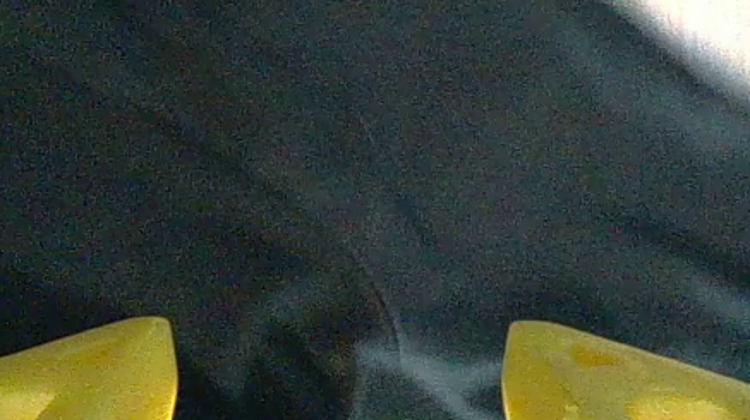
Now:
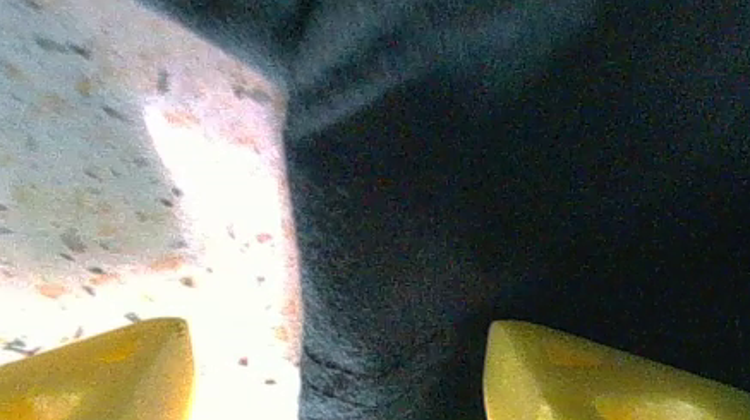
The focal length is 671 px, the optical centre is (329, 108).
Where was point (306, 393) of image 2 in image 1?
out of view
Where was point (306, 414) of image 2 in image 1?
out of view
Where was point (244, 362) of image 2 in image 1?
out of view
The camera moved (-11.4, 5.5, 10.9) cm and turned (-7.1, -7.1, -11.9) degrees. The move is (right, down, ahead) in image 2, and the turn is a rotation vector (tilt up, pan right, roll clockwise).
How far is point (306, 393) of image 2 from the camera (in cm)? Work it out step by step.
Same point in image 1: out of view, so can't triangulate
Depth by eye: about 12.1 cm
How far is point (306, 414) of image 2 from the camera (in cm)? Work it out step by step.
Same point in image 1: out of view, so can't triangulate
Depth by eye: about 12.4 cm
